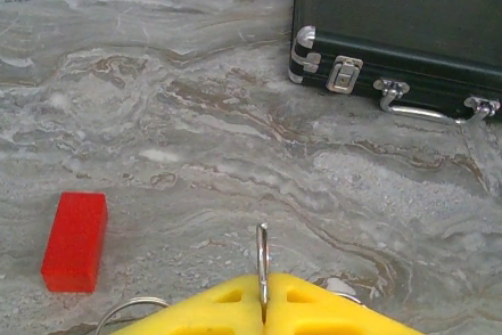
**Standing equally far from each, which of the red block located at (71, 263) or the black case located at (447, 49) would call for the shorter focal length to fill the shot?
[a] the black case
[b] the red block**
[a] the black case

**If I push the red block located at (71, 263) from its right side, will it move toward the centre or away from the centre of the photo?
[a] toward the centre
[b] away from the centre**
[b] away from the centre

**Which direction of camera yaw, right or left, would take the red block located at (71, 263) farther from the middle of the image?
[a] left
[b] right**
[b] right

**If you wanted to hide one of these under the other, which would go underneath, the black case located at (447, 49) or the red block located at (71, 263)?
[a] the red block
[b] the black case**
[a] the red block

**If the wrist turned the camera toward the black case located at (447, 49), would it be turning left or right?
[a] left
[b] right**
[b] right

**Assuming grippers parked at each side edge of the image and the closer one picks things up, will the left gripper pick up the black case located at (447, 49)?
[a] no
[b] yes**
[a] no

